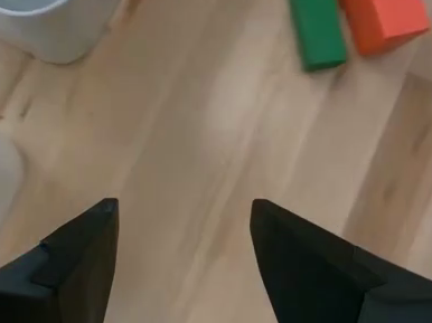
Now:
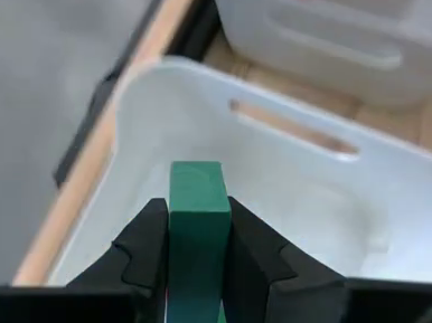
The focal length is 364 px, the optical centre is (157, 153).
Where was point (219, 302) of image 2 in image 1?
on the gripper
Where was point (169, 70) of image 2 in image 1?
out of view
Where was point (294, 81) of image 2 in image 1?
out of view
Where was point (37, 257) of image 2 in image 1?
out of view
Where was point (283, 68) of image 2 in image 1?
out of view
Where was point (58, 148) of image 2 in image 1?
out of view
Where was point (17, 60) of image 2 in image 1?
out of view
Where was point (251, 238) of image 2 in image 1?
on the gripper
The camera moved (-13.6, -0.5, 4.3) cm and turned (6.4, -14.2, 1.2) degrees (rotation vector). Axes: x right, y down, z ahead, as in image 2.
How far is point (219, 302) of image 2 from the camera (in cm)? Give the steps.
Same point in image 1: it moves with the camera, so can't triangulate
Depth by eye ≈ 8.9 cm
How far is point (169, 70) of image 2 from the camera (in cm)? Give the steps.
Same point in image 1: out of view, so can't triangulate
Depth by eye ≈ 14.9 cm
